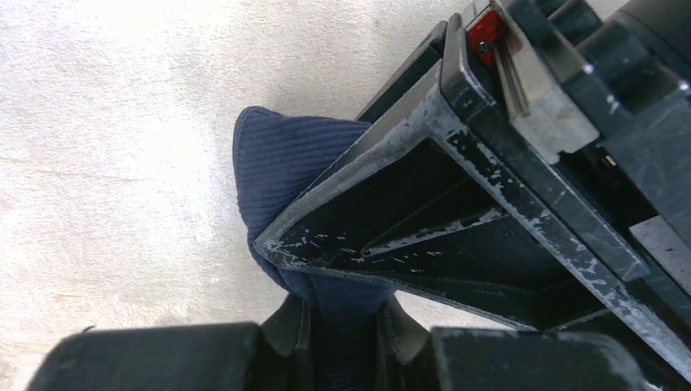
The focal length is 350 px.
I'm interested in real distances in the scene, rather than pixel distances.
Straight-line distance, the spot at pixel [141, 41] to the spot at pixel [103, 314]: 4.3 inches.
The spot at pixel [141, 41] lies at roughly 4.7 inches from the camera.
The range from the camera to the spot at pixel [63, 226] is 5.3 inches.
The distance from the camera to the spot at pixel [371, 35] is 5.1 inches.
Of the two, the spot at pixel [134, 61] and the spot at pixel [103, 314], the farther is the spot at pixel [103, 314].
The estimated depth of the spot at pixel [28, 297] from the camera is 5.5 inches.
The picture puts the spot at pixel [332, 95] at a depth of 5.3 inches.
